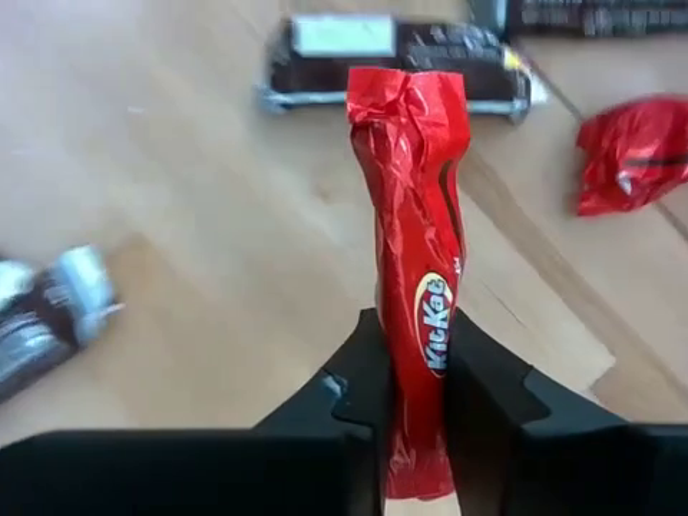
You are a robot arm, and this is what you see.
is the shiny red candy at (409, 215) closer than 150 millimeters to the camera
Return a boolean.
True
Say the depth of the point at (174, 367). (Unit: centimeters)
16.1 centimeters
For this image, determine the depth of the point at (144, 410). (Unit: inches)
6.4 inches
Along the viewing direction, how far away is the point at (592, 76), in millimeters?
147 millimeters
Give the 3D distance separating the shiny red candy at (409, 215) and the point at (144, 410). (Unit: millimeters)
127 millimeters
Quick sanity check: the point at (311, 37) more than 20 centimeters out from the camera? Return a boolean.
False
